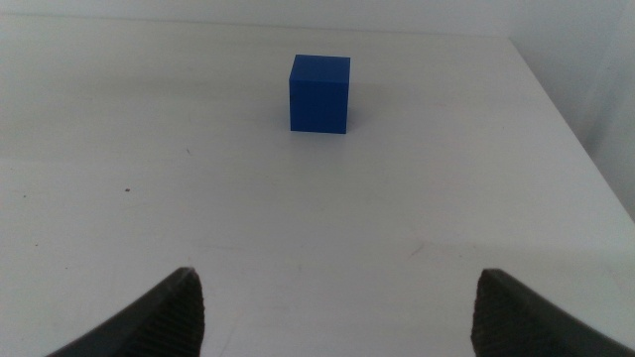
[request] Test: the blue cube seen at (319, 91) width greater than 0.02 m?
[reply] Yes.
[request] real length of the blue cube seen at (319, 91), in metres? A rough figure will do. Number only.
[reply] 0.07
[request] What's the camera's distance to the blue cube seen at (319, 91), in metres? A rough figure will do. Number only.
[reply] 0.38
